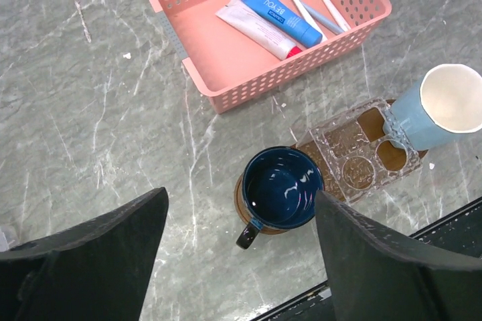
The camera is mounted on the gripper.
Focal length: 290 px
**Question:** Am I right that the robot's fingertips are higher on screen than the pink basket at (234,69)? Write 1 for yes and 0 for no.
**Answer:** 0

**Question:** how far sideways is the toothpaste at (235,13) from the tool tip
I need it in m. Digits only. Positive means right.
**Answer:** -0.024

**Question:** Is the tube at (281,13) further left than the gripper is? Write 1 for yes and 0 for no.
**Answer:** 0

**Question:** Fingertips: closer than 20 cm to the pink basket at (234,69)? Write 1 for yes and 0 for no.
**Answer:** 0

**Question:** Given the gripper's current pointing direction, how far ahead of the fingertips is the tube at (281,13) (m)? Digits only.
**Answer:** 0.391

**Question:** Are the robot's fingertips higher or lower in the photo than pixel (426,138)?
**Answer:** lower

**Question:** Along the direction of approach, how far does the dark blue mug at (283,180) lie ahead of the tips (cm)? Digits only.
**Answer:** 14.5

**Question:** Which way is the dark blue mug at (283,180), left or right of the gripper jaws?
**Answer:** right

